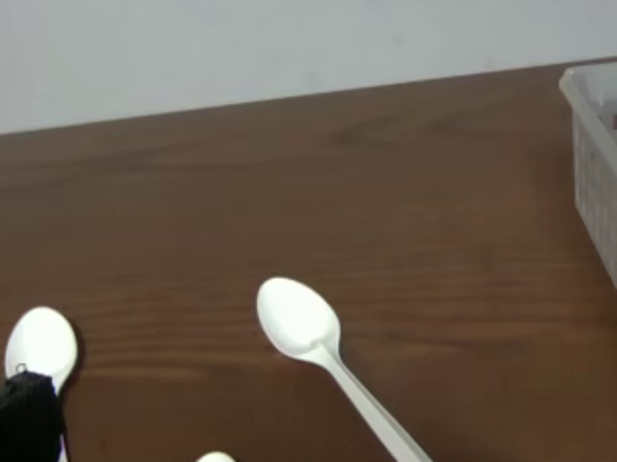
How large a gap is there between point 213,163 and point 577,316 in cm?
31.0

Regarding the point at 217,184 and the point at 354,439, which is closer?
the point at 354,439

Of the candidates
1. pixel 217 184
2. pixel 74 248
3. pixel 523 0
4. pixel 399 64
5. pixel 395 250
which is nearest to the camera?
pixel 395 250

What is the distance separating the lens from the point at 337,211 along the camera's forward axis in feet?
1.414

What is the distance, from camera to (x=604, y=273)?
34.0cm

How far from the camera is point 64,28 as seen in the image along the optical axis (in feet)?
1.867

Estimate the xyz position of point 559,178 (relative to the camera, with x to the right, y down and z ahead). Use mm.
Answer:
(172, -36, 419)

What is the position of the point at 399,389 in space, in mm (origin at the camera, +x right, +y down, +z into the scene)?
(44, 75, 302)

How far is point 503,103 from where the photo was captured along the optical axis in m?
0.522

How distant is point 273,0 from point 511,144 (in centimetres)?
24.1

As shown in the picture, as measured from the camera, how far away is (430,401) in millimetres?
294

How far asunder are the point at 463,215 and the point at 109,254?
0.782 ft

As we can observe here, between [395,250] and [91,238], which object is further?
[91,238]

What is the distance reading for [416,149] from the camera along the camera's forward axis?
483mm

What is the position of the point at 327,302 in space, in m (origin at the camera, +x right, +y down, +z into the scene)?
(0.012, 0.040, 0.360)

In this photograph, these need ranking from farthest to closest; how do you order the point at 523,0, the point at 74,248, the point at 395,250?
the point at 523,0 → the point at 74,248 → the point at 395,250

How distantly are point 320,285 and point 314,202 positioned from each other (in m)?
0.091

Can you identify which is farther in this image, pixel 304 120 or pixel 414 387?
pixel 304 120

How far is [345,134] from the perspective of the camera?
20.59 inches

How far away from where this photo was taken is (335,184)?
0.460m

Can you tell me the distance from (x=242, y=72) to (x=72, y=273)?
255 mm

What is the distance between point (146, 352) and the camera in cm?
35.2
